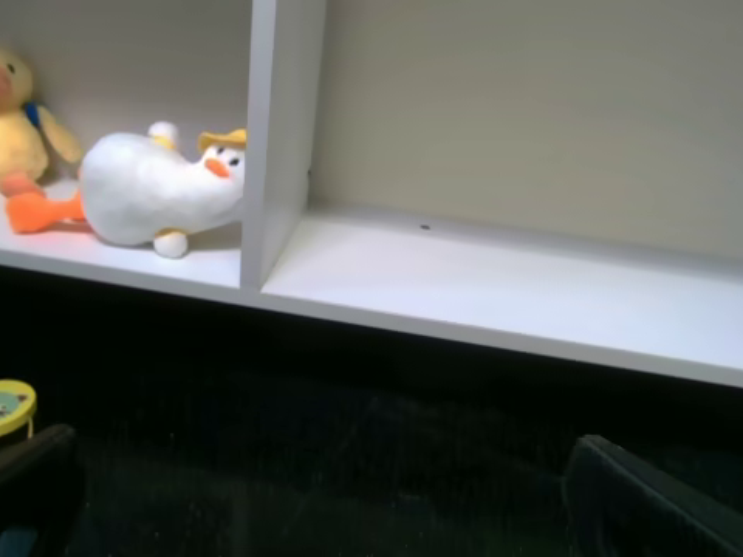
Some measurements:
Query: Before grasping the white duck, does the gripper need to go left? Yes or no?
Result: yes
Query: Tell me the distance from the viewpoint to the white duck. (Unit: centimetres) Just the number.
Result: 32.9
